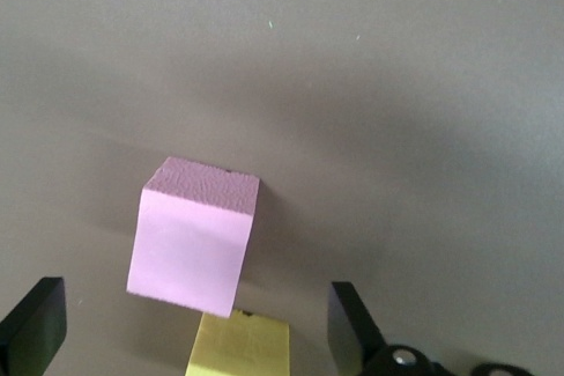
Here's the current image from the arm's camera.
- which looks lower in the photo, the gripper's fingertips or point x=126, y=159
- The gripper's fingertips.
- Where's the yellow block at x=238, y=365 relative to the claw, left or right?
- Right.
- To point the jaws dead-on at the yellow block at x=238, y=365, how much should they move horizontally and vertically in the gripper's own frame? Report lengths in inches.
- Right 0.7 in, down 3.2 in.
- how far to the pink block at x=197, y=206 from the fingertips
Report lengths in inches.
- 2.9 in.
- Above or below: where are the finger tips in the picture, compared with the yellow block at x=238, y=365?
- Above.
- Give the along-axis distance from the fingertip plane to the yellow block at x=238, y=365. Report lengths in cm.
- 9.0 cm.
